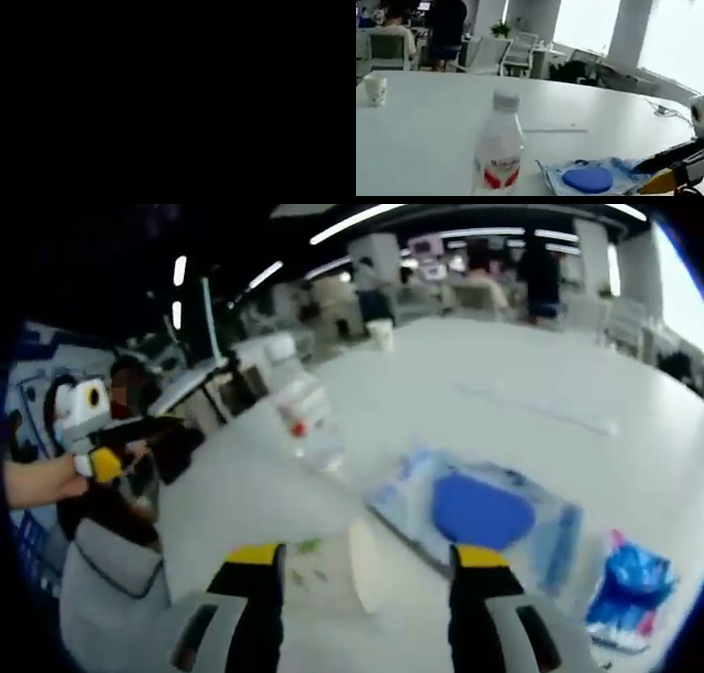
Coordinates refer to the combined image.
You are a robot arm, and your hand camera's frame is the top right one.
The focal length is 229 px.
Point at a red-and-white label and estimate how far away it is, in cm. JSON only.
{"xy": [500, 175], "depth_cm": 26.5}
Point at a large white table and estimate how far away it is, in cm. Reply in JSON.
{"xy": [428, 129], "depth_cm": 50.0}
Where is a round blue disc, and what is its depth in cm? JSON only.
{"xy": [588, 179], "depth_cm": 41.7}
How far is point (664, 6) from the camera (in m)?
2.255
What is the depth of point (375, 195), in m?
0.279
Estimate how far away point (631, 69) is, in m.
2.845
